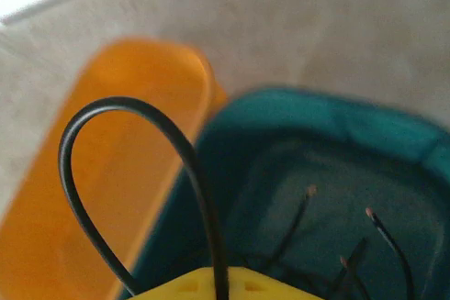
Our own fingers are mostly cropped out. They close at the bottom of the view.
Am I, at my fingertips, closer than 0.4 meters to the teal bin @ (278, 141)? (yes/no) yes
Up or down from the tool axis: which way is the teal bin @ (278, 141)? down
